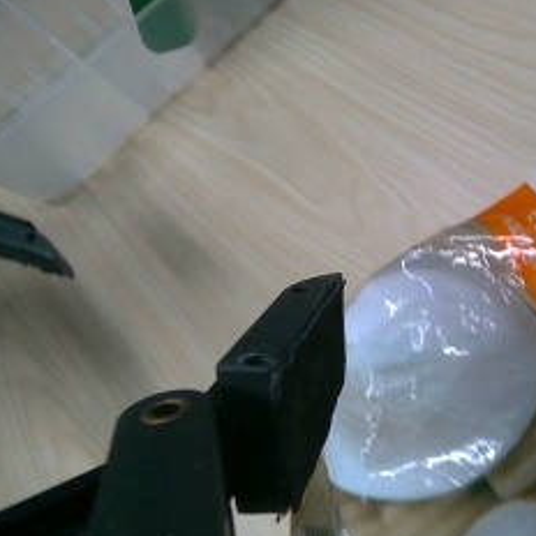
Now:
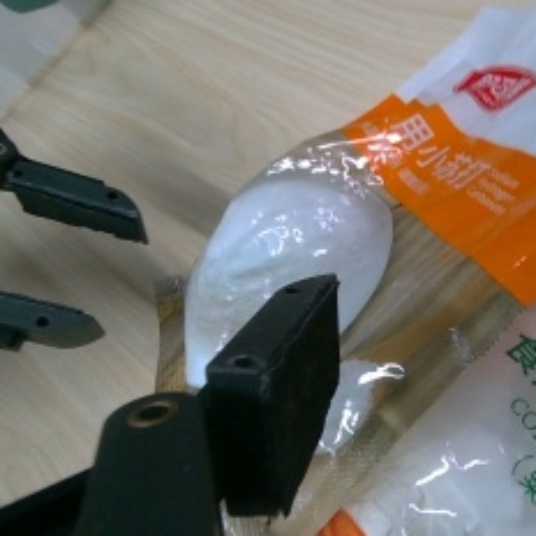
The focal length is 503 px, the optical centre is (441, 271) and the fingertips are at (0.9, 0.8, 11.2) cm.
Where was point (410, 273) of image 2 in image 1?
out of view
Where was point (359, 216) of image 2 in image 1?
[503, 318]
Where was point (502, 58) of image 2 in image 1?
out of view
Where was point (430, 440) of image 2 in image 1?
out of view
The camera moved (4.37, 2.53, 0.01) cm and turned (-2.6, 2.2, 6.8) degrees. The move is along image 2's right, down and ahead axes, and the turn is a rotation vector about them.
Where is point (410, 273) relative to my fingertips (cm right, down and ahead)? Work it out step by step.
In image 1: out of view, so can't triangulate
Estimated depth ≈ 14.5 cm
Right of the camera = (x − centre x) × depth ÷ focal length = (410 − 441) × 14.5 ÷ 503 = -0.9 cm
Down from the camera = (y − centre y) × depth ÷ focal length = (273 − 271) × 14.5 ÷ 503 = 0.1 cm
Offset = (right, down, depth) − fingertips = (-0.9, 0.1, 14.5) − (0.9, 0.8, 11.2) = (-1.8, -0.7, 3.3) cm
Would the fingertips close on that exact spot? no
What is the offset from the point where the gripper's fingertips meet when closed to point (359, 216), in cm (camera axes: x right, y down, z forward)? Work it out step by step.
In image 1: (503, 318)
Lens distortion: small
Corrected for the turn = (503, 318) rotated by (2.6, -2.2, -6.8) degrees = (487, 288)
Shift in x = 487 − 359 = 128 px
Pixels from centre = 487 − 441 = 46 px
Depth = (focal length × move right − pixels from centre × move ahead) ÷ shift = (503 × 4.37 − 46 × 0.01) ÷ 128 = (2198.11 − 0.46) ÷ 128 = 2197.65 ÷ 128 = 17.2 cm
Right of the camera = (x − centre x) × depth ÷ focal length = (359 − 441) × 17.2 ÷ 503 = -2.8 cm
Down from the camera = (y − centre y) × depth ÷ focal length = (216 − 271) × 17.2 ÷ 503 = -1.9 cm
Offset = (right, down, depth) − fingertips = (-2.8, -1.9, 17.2) − (0.9, 0.8, 11.2) = (-3.7, -2.7, 6.0) cm
Would the fingertips close on that exact spot? no
